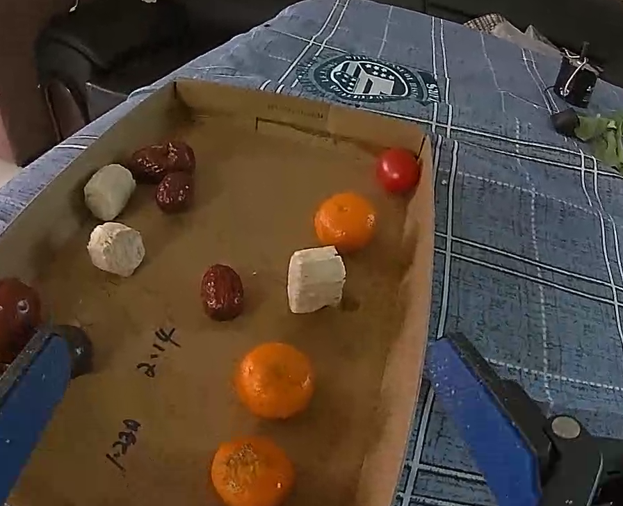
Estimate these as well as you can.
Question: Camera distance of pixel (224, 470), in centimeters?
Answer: around 13.7 centimeters

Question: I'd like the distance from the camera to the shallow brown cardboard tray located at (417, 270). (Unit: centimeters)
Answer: around 21.7 centimeters

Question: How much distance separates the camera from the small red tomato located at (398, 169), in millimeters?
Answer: around 279 millimeters

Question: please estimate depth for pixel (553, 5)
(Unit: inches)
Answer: around 39.7 inches

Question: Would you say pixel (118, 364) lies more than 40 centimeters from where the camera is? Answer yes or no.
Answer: no

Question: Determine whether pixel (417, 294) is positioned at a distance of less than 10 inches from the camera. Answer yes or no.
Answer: yes

